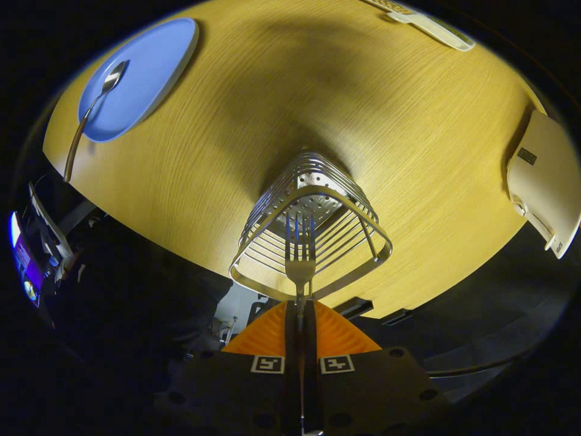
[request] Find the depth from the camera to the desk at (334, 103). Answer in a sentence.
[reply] Looking through the camera, the desk at (334, 103) is about 142 millimetres away.
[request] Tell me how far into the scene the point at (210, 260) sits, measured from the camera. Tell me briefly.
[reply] The point at (210, 260) sits 263 millimetres from the camera.
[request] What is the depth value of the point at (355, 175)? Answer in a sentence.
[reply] The point at (355, 175) has a depth from the camera of 181 millimetres.
